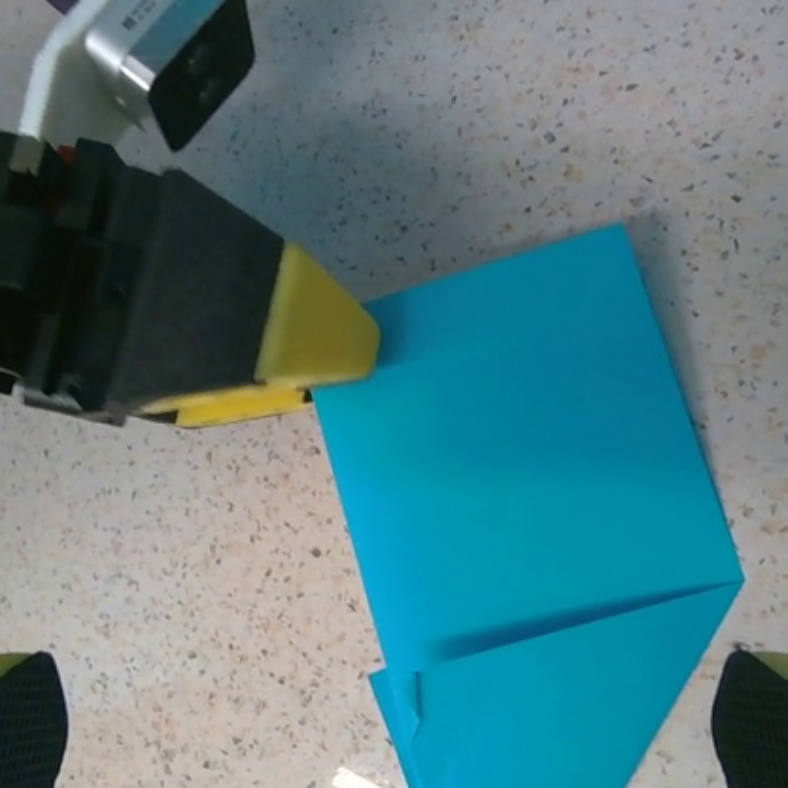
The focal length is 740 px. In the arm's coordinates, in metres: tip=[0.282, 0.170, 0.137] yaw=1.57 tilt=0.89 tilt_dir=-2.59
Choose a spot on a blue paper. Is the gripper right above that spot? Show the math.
Blue paper: at (552, 577)
Where the gripper would land: (644, 649)
Offset right in the picture: about -0.023 m
Offset up in the picture: about 0.019 m
Picture right, in the arm's axes = (cos(yaw), sin(yaw)) = (cos(1.57), sin(1.57)) = (0.001, 1.000)
Picture up, in the arm's axes = (-sin(yaw), cos(yaw)) = (-1.000, 0.001)
Move = offset right * picture right + offset up * picture up = -0.023 * (0.001, 1.000) + 0.019 * (-1.000, 0.001) = (-0.019, -0.023) m
Target = tip + move = (0.282, 0.170) + (-0.019, -0.023) = (0.263, 0.147) m
Length of the move = sqrt((-0.019)^2 + (-0.023)^2) = 0.030 m
Lined up (within 0.02 m)? 0.030 >= 0.02, so no
